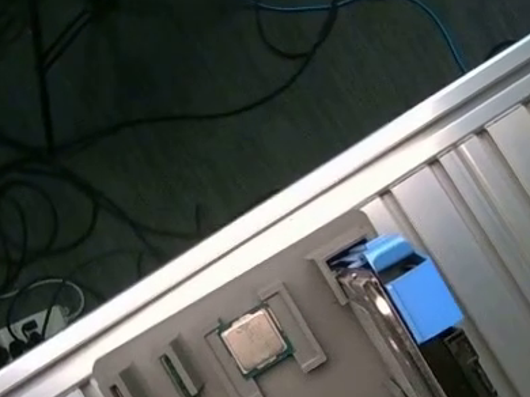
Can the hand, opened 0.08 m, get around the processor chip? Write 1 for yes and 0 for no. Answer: 1
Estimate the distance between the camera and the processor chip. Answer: I'd estimate 0.339 m.
